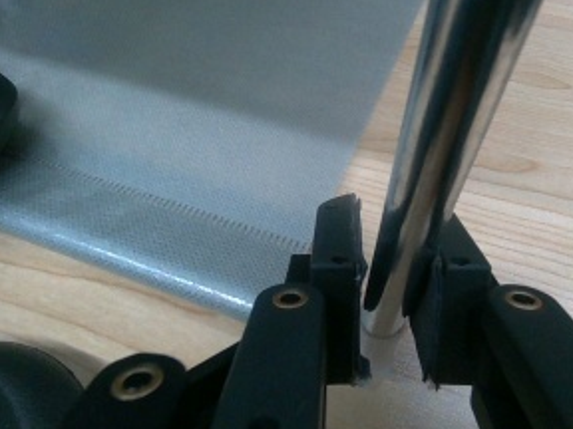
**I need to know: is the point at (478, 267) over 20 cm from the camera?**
No.

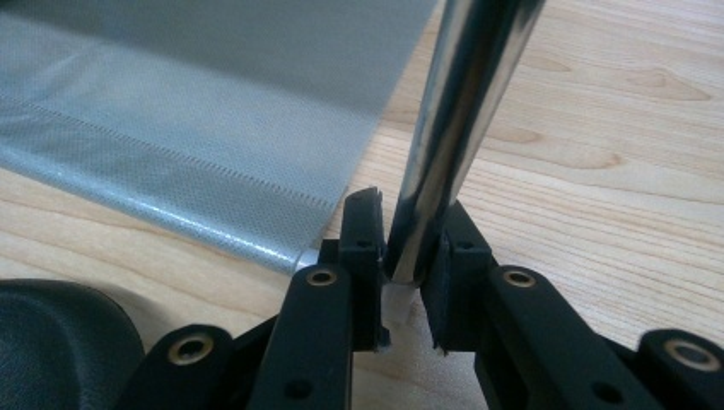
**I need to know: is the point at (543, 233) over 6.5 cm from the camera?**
Yes.

